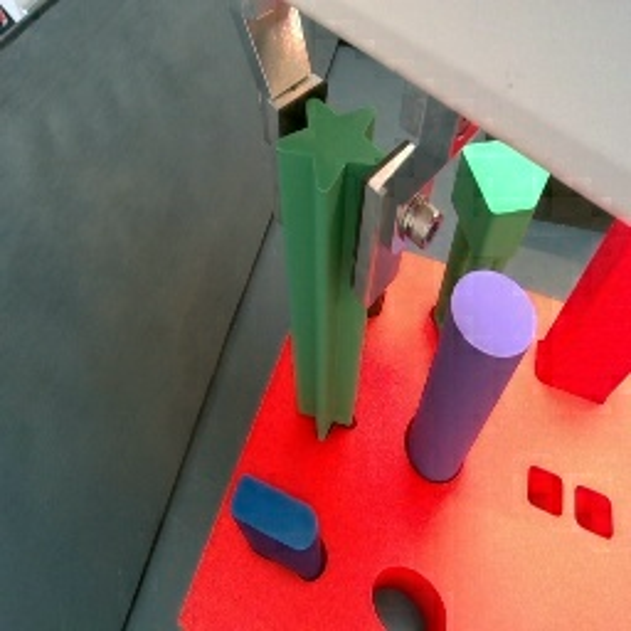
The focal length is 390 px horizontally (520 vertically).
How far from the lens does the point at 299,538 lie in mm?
165

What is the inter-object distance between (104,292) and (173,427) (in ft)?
0.283

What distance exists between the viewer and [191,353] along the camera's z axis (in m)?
0.302

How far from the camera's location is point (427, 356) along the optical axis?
260 mm

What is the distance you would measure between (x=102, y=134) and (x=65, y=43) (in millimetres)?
53

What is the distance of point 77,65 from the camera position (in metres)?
0.280

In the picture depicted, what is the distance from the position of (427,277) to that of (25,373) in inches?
10.57

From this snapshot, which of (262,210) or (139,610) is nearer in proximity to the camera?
(139,610)

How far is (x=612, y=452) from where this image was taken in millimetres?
225

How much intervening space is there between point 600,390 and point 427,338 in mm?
103

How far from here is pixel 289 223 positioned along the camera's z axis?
0.466 ft

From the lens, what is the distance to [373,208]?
0.112m

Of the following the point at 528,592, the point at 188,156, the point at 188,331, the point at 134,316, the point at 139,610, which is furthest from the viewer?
the point at 188,156

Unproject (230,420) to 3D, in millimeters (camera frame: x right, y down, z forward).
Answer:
(-60, 59, 300)

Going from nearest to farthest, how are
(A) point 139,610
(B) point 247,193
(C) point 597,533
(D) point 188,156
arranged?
(C) point 597,533 → (A) point 139,610 → (D) point 188,156 → (B) point 247,193

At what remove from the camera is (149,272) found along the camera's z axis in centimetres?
28.9

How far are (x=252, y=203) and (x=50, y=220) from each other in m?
0.175

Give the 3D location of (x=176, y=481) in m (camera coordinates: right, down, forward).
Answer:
(-0.096, 0.089, 0.279)

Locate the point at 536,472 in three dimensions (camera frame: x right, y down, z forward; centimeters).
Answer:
(13.5, 6.8, 22.6)

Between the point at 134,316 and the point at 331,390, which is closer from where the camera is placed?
the point at 331,390

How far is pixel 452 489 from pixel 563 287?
21.4cm

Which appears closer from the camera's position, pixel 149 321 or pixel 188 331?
pixel 149 321

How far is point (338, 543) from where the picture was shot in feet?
0.689
